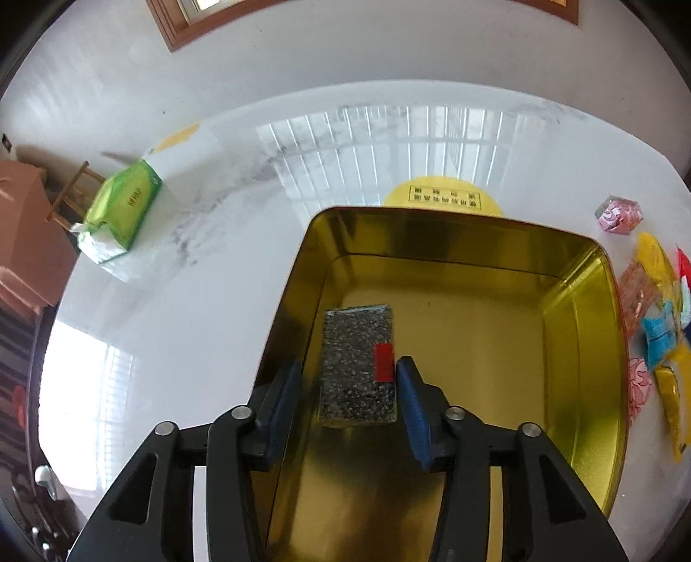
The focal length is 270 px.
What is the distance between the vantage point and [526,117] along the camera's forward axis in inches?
9.70

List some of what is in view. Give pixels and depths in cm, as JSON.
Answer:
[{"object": "dark speckled snack bar", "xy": [356, 346], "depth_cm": 12.4}, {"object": "gold-lined tin", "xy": [432, 234], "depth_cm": 14.1}, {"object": "green tissue pack", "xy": [123, 212], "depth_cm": 24.3}]

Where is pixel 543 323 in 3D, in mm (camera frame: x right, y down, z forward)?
(128, 20, 138)

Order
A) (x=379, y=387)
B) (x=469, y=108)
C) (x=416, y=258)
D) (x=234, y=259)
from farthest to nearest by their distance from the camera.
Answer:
(x=469, y=108)
(x=234, y=259)
(x=416, y=258)
(x=379, y=387)

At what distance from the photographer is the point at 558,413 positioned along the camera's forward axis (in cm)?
10.9

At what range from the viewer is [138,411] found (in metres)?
0.159

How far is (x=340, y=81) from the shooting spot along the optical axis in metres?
0.720

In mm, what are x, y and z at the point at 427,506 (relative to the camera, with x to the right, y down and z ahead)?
(44, 117, 106)

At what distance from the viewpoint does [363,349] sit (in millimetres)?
122

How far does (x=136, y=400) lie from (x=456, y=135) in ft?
1.344

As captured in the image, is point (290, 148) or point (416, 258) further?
point (290, 148)

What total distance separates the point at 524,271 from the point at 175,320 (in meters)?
0.268

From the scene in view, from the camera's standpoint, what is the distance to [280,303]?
12.0cm

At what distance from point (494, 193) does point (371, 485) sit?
0.772ft

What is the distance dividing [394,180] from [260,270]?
13.6 cm

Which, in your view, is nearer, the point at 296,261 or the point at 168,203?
the point at 296,261

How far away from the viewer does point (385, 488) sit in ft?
0.381

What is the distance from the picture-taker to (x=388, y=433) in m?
0.130
